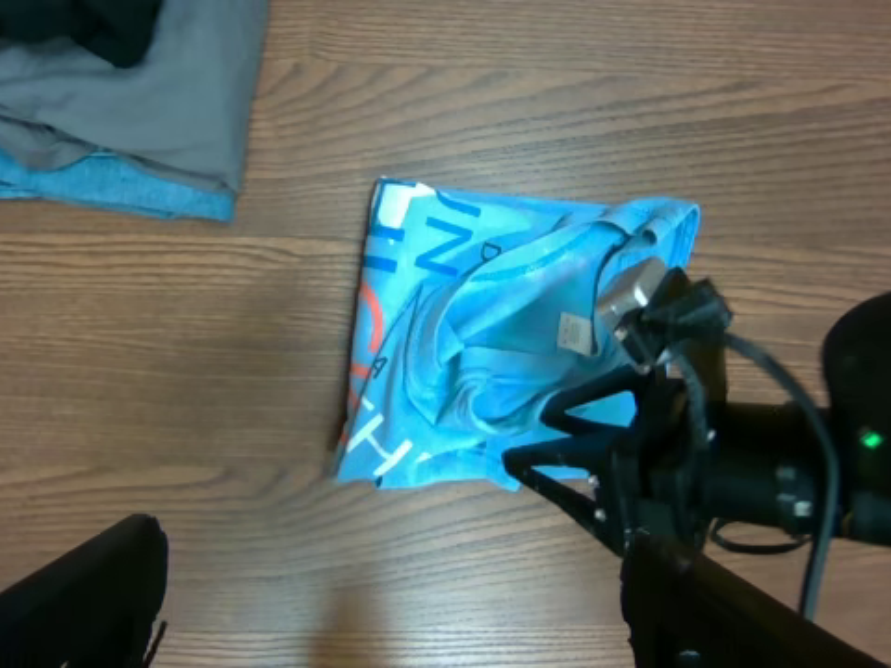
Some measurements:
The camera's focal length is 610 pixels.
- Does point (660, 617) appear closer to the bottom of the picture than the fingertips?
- Yes.
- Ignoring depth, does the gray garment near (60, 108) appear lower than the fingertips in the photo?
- No.
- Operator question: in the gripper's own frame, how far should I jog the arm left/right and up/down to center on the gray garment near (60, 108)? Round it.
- Left: 19 cm, up: 4 cm.
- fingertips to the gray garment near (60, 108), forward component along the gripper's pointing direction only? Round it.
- 29 cm.
